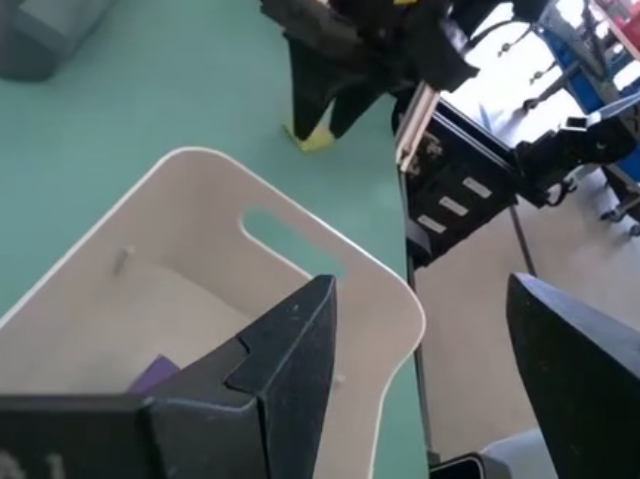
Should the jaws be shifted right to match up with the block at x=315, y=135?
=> No.
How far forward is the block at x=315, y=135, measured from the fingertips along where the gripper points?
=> 30.0 cm.
